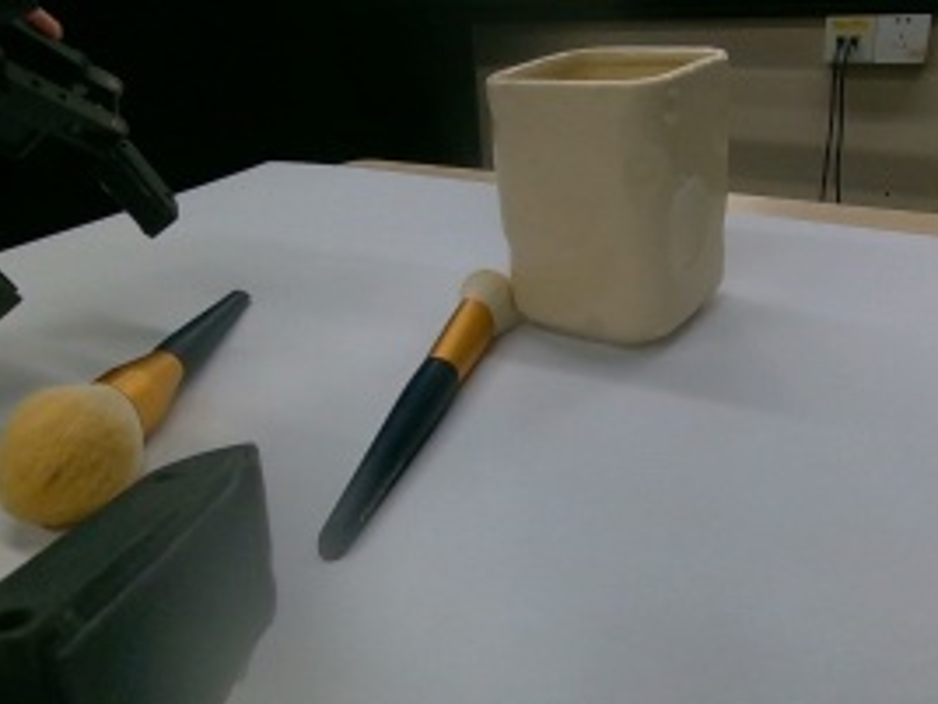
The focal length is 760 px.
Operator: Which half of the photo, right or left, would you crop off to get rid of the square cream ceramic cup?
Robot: right
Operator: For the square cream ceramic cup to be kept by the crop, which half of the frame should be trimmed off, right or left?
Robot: left
